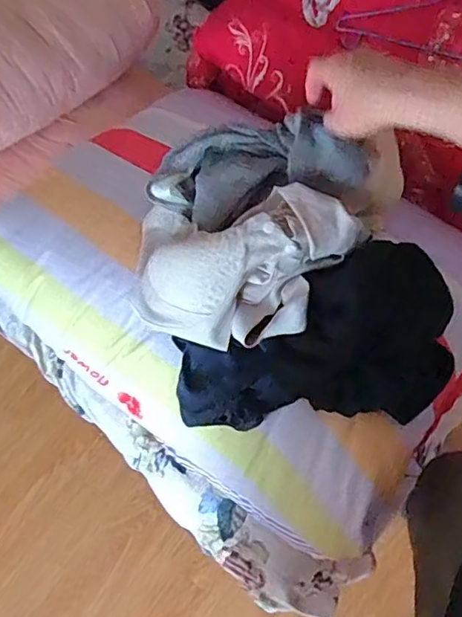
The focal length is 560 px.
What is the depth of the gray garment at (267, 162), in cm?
64.3
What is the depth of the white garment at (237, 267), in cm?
61.9
